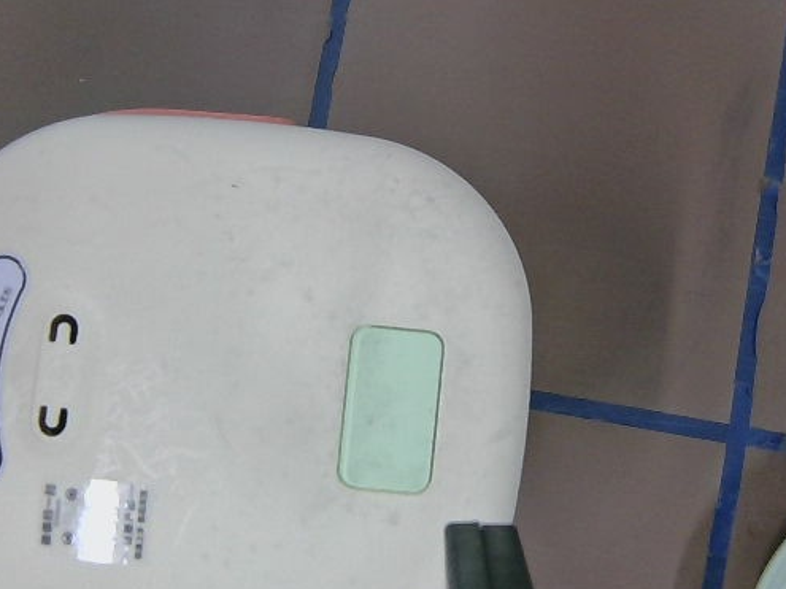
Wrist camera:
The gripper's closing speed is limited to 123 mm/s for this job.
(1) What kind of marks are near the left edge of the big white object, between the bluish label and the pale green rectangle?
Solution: Two black U-shaped curves
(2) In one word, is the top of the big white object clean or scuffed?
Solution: Scuffed
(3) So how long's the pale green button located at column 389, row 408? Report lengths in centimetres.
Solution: Approx. 4.4cm
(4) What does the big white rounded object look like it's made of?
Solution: Smooth, hard plastic
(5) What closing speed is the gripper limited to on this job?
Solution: The gripper's closing speed is limited to 123 mm/s.
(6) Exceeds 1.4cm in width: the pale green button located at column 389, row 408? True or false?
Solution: True
